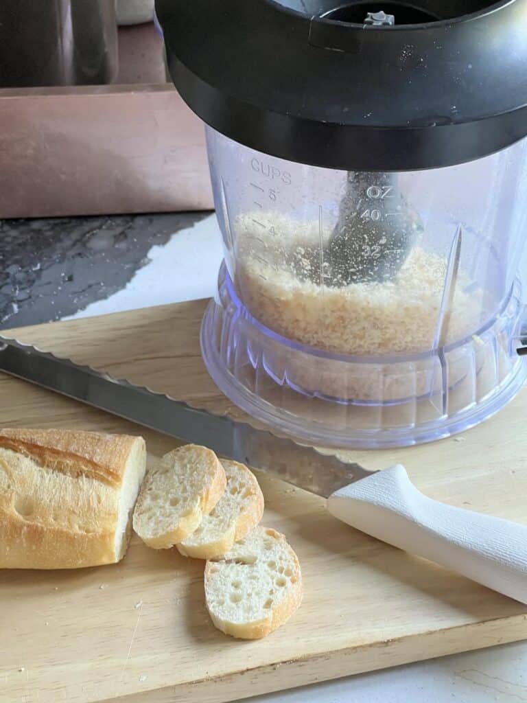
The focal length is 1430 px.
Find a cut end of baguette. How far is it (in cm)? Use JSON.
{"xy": [129, 496], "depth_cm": 65.1}
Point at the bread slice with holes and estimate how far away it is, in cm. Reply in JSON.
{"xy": [254, 585], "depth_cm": 61.5}
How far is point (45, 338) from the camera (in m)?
0.757
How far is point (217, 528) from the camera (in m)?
0.632
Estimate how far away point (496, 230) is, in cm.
68.2
